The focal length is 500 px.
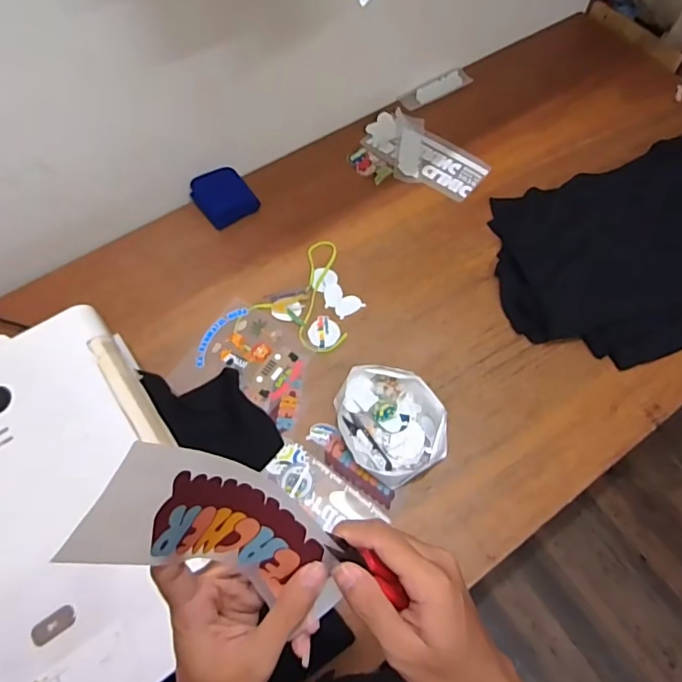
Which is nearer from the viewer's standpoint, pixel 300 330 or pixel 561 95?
pixel 300 330

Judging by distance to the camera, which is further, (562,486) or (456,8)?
(456,8)

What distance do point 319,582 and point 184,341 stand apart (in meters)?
0.70

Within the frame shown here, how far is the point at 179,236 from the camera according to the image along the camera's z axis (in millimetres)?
1041

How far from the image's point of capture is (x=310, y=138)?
3.763 ft

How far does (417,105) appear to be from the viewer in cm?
124.4

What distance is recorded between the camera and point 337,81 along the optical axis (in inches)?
43.22

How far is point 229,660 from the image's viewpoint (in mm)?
288

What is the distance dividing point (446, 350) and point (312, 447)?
308 millimetres

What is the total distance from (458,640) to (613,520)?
1.54 m

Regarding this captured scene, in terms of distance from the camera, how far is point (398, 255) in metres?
1.01

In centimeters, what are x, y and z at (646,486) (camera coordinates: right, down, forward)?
(101.4, 48.5, 167.1)

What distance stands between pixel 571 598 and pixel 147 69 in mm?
1716

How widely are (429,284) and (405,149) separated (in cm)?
37.4

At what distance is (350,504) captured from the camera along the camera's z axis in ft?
2.66

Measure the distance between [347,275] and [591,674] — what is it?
132.0cm

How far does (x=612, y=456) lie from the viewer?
837 millimetres

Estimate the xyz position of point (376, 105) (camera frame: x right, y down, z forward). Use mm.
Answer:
(84, -565, 1205)

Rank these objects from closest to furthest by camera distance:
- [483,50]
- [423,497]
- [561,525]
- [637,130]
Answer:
[423,497], [637,130], [483,50], [561,525]

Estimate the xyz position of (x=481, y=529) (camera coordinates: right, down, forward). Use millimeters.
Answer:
(223, 300, 798)

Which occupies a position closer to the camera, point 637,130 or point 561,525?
point 637,130

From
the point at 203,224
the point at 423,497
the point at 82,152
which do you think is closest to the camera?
the point at 423,497

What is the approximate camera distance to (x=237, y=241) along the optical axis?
1036 millimetres
